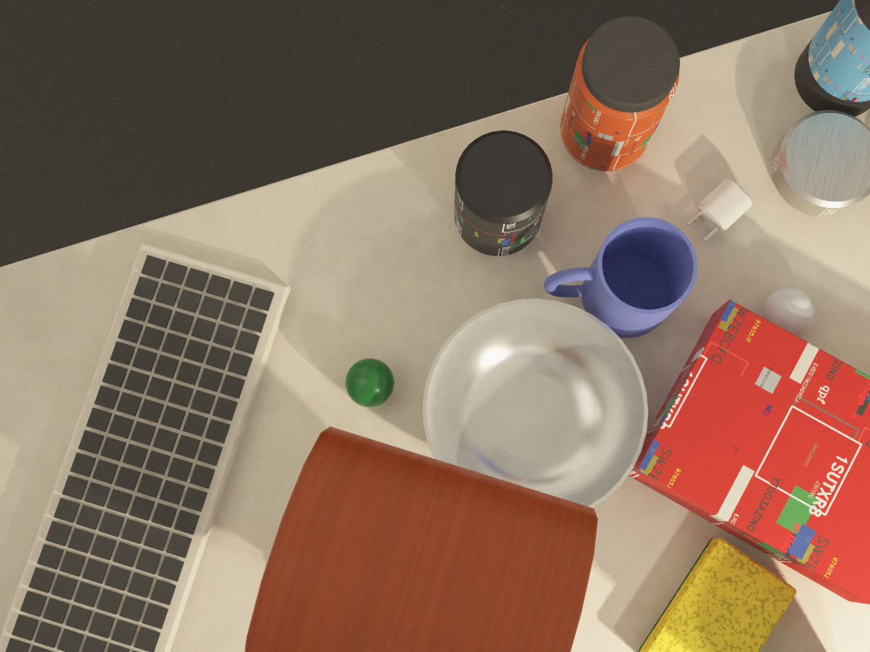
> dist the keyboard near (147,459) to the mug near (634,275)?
approx. 42.8 cm
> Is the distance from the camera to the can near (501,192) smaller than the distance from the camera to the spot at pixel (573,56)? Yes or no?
yes
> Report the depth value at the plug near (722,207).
approx. 97.3 cm
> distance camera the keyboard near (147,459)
approx. 94.5 cm
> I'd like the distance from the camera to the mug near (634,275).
approx. 98.1 cm
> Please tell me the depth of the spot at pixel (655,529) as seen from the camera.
approx. 94.6 cm
